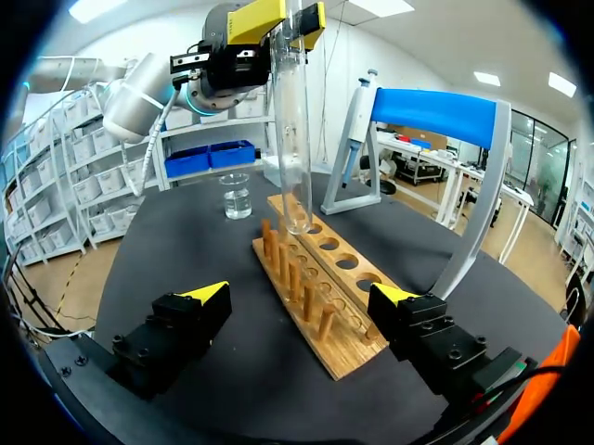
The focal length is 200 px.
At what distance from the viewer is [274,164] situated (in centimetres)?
54.3

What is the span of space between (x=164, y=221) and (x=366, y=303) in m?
0.46

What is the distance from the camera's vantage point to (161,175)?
1.42 m

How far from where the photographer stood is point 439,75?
2989 millimetres

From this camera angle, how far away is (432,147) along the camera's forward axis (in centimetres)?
253.0

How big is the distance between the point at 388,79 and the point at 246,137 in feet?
8.62

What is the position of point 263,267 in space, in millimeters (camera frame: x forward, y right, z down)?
(278, -56, 75)

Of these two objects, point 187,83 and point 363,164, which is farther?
point 363,164

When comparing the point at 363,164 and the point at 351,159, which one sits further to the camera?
the point at 363,164

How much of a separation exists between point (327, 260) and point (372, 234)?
21.3 cm

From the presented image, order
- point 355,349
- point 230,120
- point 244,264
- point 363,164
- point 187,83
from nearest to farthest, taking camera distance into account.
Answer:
point 355,349
point 187,83
point 244,264
point 230,120
point 363,164

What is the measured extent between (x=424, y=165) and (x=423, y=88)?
2.04m

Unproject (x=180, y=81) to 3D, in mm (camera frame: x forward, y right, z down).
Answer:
(152, -138, -156)

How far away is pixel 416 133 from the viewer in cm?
251.7

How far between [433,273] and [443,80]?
5.79 metres

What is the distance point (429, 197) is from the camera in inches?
97.40

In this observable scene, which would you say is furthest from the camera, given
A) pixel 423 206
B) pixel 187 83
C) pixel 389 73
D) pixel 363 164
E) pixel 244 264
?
pixel 389 73

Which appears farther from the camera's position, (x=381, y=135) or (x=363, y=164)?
(x=381, y=135)

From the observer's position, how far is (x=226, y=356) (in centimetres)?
15.4

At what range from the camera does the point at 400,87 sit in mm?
2709

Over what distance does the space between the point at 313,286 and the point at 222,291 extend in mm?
89

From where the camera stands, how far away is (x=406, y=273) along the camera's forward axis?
0.848 feet

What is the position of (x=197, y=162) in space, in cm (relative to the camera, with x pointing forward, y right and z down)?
(149.3, -90.5, -46.9)
